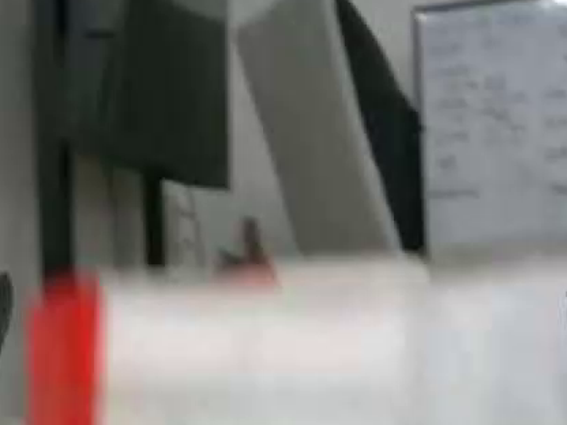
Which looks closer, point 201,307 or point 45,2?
point 201,307

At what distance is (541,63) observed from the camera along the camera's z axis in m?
2.831

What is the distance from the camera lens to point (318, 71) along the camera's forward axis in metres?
1.706

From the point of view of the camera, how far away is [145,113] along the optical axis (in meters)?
1.131

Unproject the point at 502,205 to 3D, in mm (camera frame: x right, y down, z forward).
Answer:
(909, -17, 2879)

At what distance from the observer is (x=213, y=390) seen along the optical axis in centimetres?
16.6

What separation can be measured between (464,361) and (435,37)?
9.445ft

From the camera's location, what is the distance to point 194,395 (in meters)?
0.167

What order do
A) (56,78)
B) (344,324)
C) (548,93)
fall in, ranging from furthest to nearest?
(548,93) > (56,78) > (344,324)

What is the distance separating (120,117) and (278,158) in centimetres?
104.4

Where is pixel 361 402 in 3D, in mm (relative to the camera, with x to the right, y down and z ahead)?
(18, 34, 157)

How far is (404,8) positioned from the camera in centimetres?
319.7

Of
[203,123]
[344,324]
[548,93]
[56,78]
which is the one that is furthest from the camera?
[548,93]

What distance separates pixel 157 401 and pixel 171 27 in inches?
45.78

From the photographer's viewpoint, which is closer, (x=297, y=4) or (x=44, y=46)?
(x=44, y=46)

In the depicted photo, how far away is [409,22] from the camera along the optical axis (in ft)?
10.466

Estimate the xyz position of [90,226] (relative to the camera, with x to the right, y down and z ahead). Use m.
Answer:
(-0.366, 0.021, 1.237)

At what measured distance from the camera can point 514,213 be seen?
2870mm

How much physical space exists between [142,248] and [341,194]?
1.843 ft

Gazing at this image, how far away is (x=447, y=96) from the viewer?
9.531ft

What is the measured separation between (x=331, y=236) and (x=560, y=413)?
5.842 ft

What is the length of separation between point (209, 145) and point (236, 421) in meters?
1.401
